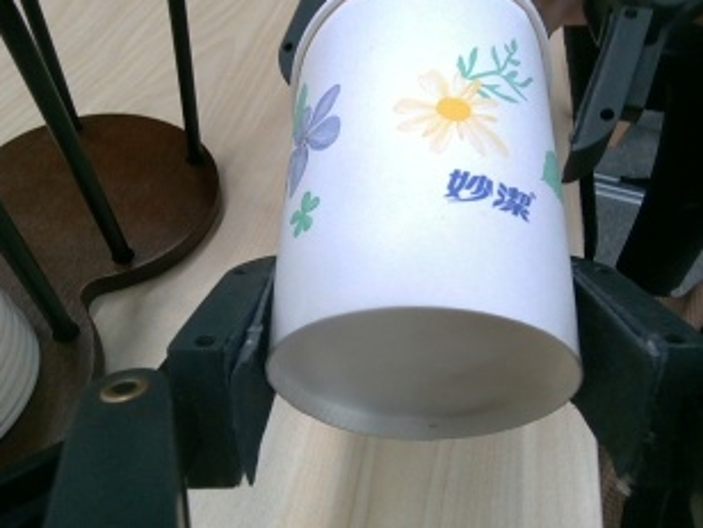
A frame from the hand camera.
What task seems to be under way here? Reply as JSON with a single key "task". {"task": "holding a paper cup above a table with a gripper"}
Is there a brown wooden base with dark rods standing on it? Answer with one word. Yes
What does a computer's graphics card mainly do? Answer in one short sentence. It produces the images that are shown on the screen.
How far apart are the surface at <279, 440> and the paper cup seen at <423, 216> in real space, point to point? The distance is about 13.6 cm.
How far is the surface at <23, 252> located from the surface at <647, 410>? Looks like 15.9 cm.
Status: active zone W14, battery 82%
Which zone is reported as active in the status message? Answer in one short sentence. The active zone is W14.
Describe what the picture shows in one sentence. Dark gripper jaws are around a white cup printed with flowers, over a light wood-grain table with a brown stand with dark rods on the left.
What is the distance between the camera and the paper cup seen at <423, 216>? Looks like 6.5 cm.
